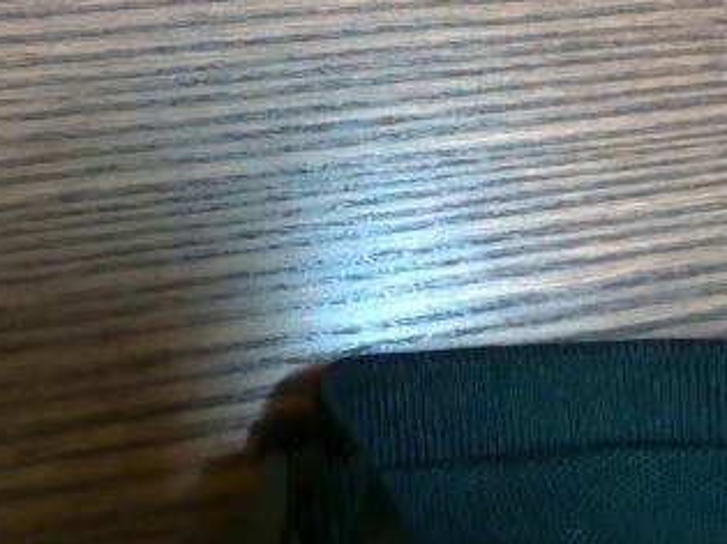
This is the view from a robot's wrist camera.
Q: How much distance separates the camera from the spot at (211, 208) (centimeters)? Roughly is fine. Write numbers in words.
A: Eleven centimetres
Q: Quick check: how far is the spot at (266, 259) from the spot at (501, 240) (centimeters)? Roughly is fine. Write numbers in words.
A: Four centimetres
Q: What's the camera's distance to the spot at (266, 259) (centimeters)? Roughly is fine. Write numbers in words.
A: Eleven centimetres
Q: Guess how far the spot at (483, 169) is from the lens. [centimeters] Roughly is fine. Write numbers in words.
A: Twelve centimetres
